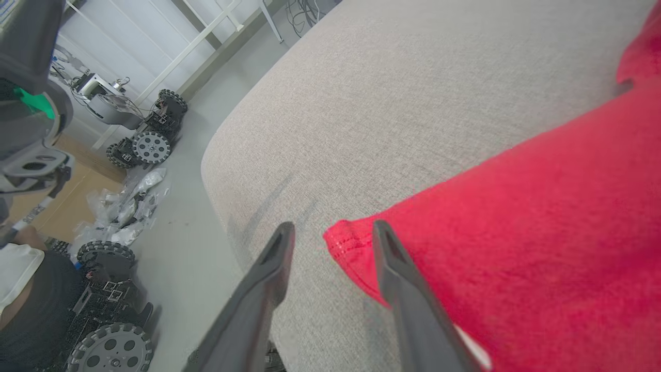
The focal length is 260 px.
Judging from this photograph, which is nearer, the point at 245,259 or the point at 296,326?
the point at 296,326

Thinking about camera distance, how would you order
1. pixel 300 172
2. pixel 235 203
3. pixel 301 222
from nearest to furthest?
pixel 301 222, pixel 300 172, pixel 235 203

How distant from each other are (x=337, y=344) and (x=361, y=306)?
0.024 m

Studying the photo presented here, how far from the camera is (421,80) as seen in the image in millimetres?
219

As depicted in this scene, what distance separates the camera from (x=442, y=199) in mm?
133

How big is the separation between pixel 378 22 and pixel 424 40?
117 mm

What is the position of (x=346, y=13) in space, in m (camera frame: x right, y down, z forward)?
(0.029, -0.298, 0.436)

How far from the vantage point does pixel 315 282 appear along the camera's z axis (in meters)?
0.165

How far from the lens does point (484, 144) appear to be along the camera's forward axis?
154 mm

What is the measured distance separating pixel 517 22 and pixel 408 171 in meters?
0.175

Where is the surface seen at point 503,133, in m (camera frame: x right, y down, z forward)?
(0.104, -0.032, 0.152)

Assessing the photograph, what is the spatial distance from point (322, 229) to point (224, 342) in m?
0.124

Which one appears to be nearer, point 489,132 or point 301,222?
point 489,132

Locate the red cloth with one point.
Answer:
(516, 232)

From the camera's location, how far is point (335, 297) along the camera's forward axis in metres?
0.153

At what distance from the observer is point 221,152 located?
1.115 feet

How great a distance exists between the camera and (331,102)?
267 mm

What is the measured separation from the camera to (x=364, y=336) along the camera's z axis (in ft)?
0.440
